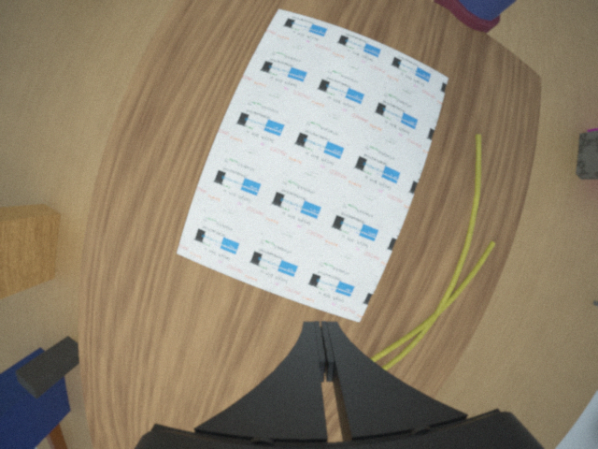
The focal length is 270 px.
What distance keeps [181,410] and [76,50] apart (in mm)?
2039

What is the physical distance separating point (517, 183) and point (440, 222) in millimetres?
132

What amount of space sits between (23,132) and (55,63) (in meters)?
0.532

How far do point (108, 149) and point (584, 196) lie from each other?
2.487 meters

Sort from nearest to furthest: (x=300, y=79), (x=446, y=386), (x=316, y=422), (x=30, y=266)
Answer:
(x=316, y=422) → (x=300, y=79) → (x=30, y=266) → (x=446, y=386)

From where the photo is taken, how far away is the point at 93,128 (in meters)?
1.119

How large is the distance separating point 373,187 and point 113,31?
1.821 metres

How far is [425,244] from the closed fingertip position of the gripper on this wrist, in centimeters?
19.8

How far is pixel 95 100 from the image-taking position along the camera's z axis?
1102mm

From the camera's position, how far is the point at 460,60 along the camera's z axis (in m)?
0.244

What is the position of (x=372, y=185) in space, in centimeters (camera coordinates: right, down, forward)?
(7.3, -3.9, 26.1)

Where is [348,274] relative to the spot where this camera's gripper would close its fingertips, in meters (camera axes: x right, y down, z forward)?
(0.042, 0.003, 0.153)

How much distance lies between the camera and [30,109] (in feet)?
3.568

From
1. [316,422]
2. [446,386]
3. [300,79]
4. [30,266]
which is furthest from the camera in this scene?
[446,386]

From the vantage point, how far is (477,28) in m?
0.233

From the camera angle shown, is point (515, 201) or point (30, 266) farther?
point (30, 266)

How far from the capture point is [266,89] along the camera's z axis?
25.0cm

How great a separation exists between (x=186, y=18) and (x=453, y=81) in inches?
12.84

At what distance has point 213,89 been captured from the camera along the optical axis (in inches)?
9.82

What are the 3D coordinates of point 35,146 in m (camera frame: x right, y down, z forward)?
(-1.734, -0.514, 1.118)

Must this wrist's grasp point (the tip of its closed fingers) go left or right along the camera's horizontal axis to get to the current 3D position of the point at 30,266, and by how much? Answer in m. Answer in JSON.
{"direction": "left", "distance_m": 1.524}

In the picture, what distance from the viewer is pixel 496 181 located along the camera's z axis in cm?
26.0

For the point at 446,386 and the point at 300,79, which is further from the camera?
the point at 446,386

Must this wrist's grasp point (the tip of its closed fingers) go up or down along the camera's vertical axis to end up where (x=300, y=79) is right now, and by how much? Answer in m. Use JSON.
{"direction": "up", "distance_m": 0.196}

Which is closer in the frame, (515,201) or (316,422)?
(316,422)

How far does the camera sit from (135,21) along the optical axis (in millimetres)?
1051

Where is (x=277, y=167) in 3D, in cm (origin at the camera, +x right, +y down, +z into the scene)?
(-2.1, -5.5, 25.8)
